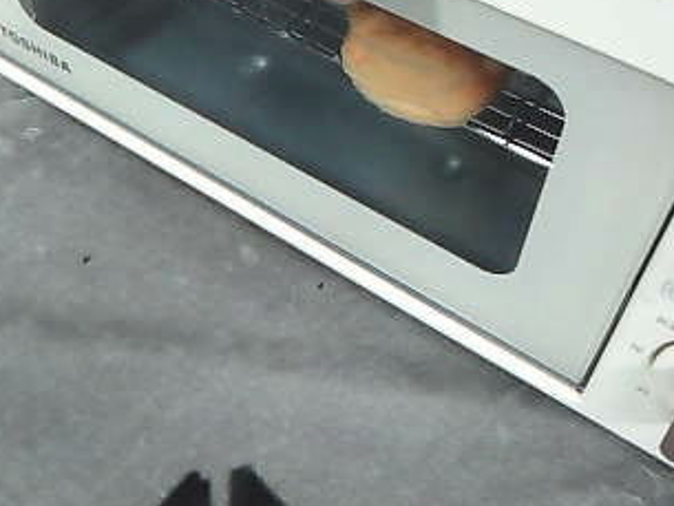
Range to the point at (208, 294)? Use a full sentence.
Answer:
The point at (208, 294) appears at a camera distance of 0.404 m.
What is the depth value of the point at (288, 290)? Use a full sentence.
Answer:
In camera coordinates, the point at (288, 290) has a depth of 0.408 m.
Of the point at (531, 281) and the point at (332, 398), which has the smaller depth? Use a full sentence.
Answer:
Checking the point at (531, 281) against the point at (332, 398), the one with less depth is the point at (531, 281).
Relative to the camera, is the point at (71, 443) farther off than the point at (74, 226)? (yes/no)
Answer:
No
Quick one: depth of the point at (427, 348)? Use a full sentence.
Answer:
The range from the camera to the point at (427, 348) is 0.396 m.
